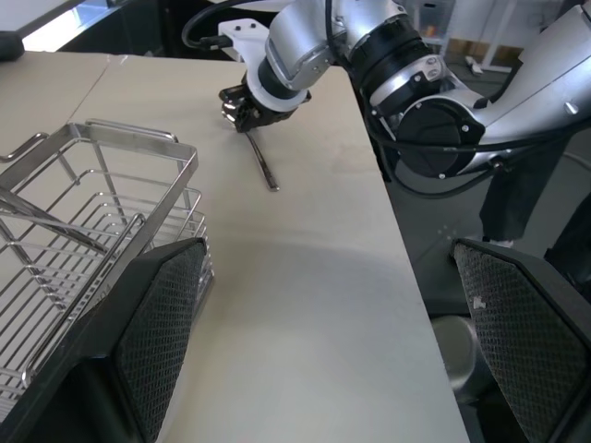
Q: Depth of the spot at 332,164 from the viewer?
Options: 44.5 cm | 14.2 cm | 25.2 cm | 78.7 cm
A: 44.5 cm
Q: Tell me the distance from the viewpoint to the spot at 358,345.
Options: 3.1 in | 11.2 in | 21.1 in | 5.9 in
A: 11.2 in
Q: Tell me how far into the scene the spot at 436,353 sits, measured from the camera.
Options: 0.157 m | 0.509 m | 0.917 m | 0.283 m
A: 0.283 m
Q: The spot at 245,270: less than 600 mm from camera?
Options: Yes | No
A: Yes
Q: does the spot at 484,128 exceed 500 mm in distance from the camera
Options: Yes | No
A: No
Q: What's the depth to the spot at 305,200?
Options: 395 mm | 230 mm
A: 395 mm
